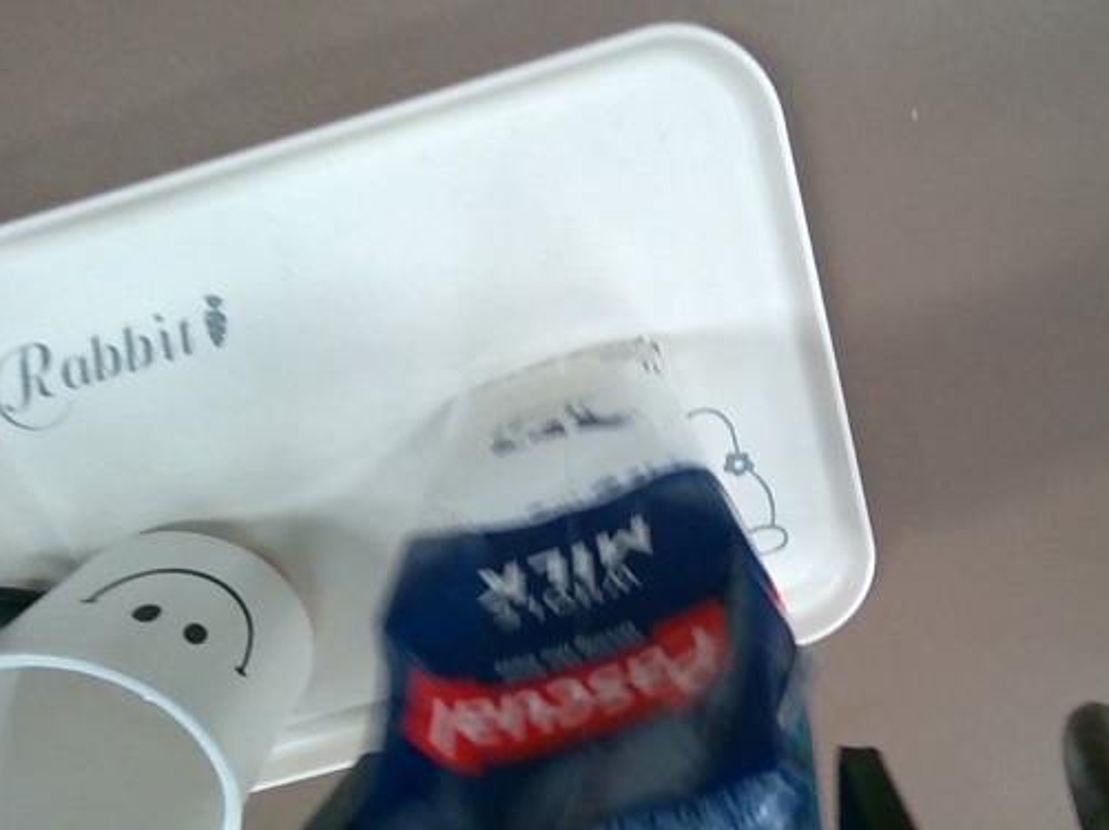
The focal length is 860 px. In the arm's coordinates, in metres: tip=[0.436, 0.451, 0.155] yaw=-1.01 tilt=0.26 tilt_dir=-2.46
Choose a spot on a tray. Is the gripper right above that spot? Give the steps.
Tray: at (319, 282)
Going straight down, the gripper lands at: (626, 469)
Offset right in the image ≈ -0.097 m
Offset up in the image ≈ 0.071 m
Image right, in the arm's axes = (cos(yaw), sin(yaw)) = (cos(-1.01), sin(-1.01)) = (0.532, -0.847)
Image up, in the arm's axes = (-sin(yaw), cos(yaw)) = (0.847, 0.532)
Move = offset right · image right + offset up · image up = -0.097 · (0.532, -0.847) + 0.071 · (0.847, 0.532) = (0.009, 0.120) m
Target = tip + move = (0.436, 0.451) + (0.009, 0.120) = (0.445, 0.571) m
Distance to move = √(0.009² + 0.120²) = 0.120 m
Lined up (within 0.02 m)? 0.120 ≥ 0.02, so no
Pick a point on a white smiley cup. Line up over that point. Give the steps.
White smiley cup: at (111, 758)
Going straight down, the gripper lands at: (626, 469)
Offset right in the image ≈ -0.174 m
Offset up in the image ≈ -0.077 m
Image right, in the arm's axes = (cos(yaw), sin(yaw)) = (cos(-1.01), sin(-1.01)) = (0.532, -0.847)
Image up, in the arm's axes = (-sin(yaw), cos(yaw)) = (0.847, 0.532)
Move = offset right · image right + offset up · image up = -0.174 · (0.532, -0.847) + (-0.077) · (0.847, 0.532) = (-0.158, 0.106) m
Target = tip + move = (0.436, 0.451) + (-0.158, 0.106) = (0.278, 0.557) m
Distance to move = √((-0.158)² + 0.106²) = 0.190 m
Lined up before moving (within 0.02 m)? 0.190 ≥ 0.02, so no
